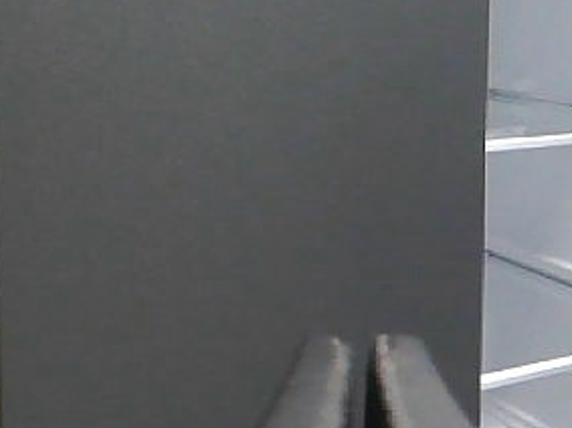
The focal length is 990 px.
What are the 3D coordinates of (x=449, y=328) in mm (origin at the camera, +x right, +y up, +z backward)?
(146, -101, -889)

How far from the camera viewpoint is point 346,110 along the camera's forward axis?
0.795 m

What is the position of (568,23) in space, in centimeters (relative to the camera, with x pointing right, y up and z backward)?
(39.5, 26.6, -135.3)

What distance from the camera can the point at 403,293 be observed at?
862mm

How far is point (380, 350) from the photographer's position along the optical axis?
114mm

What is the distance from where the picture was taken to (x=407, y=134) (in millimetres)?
825

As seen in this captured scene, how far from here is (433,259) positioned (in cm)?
86.7

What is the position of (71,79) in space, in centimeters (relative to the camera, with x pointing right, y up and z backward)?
(-14.5, 9.2, -68.7)

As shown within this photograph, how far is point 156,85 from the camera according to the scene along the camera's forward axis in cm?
71.7

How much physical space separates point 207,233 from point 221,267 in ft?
0.101

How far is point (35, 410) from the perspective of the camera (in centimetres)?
72.5

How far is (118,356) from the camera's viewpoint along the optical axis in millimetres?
746

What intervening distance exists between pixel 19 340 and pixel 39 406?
5.2cm

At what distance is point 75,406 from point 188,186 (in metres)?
0.174

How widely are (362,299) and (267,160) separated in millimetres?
155

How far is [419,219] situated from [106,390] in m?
0.290

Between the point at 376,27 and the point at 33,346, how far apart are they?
0.351 meters

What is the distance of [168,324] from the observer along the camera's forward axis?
761mm
